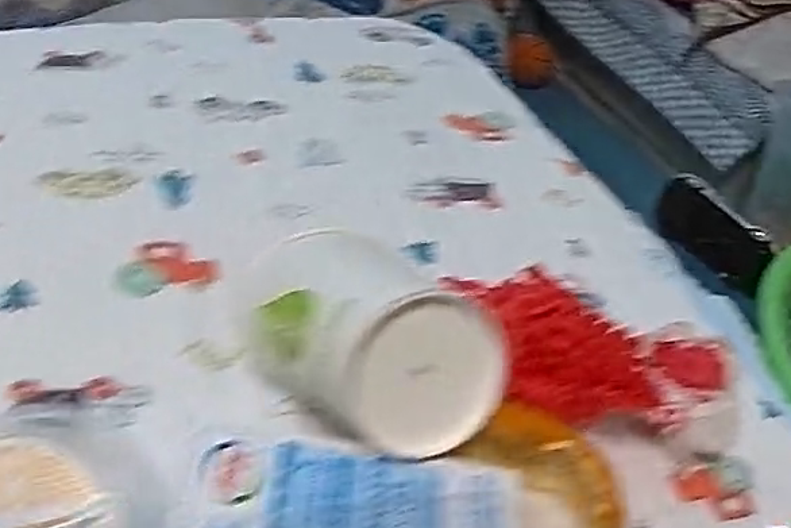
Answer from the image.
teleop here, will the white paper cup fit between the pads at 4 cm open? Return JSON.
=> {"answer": false}
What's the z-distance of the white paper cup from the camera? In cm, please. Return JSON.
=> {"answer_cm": 24.4}
